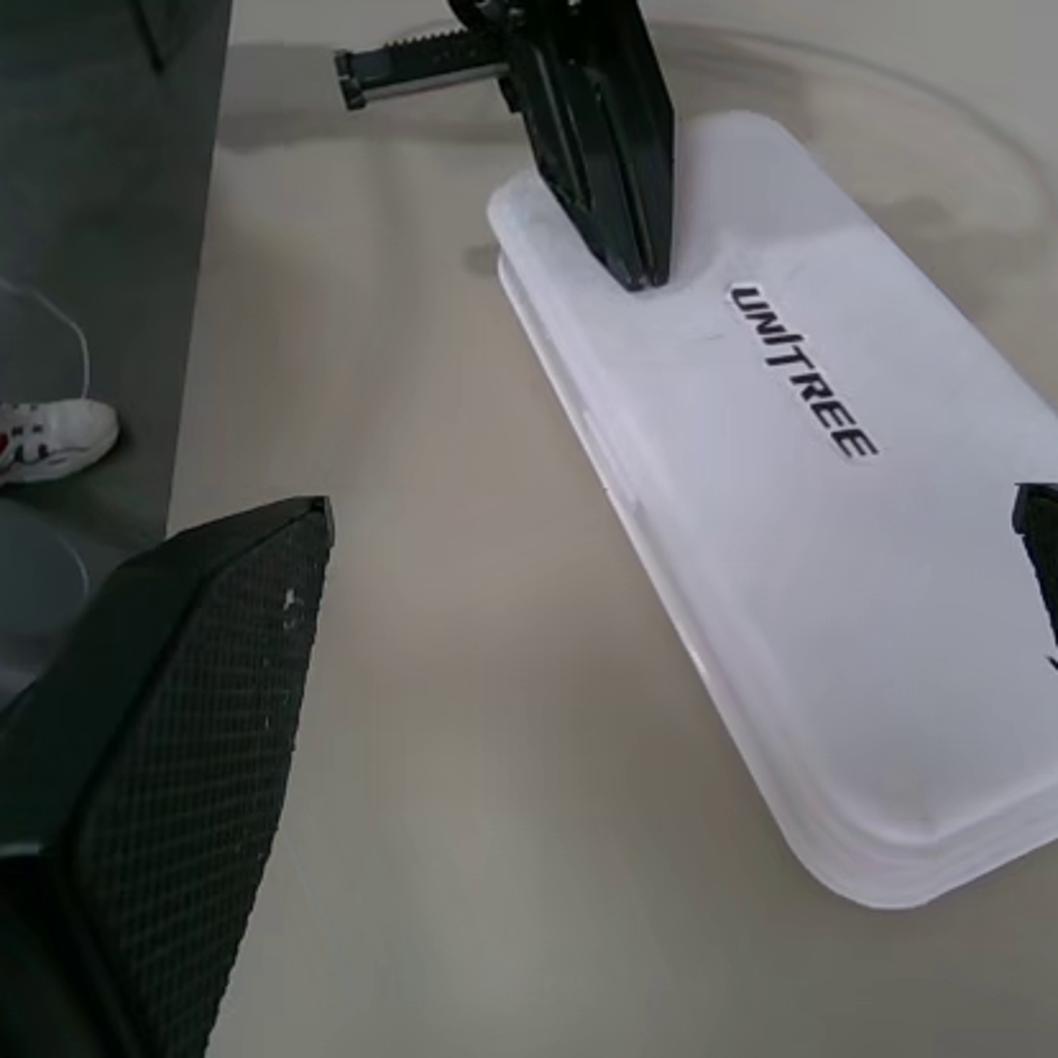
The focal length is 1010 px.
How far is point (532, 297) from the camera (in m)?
0.251
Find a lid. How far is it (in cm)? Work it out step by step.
Position in the image: (811, 443)
Edge pixels: (653, 576), (1026, 385)
Apparent span = √((1026 - 653)² + (576 - 385)²) = 419 px
Real span ≈ 9.1 cm
Distance from the camera = focal length × real span / apparent span = 1010 × 9.1 / 419 = 21.9 cm
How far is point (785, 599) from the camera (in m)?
0.196
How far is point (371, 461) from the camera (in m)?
0.246
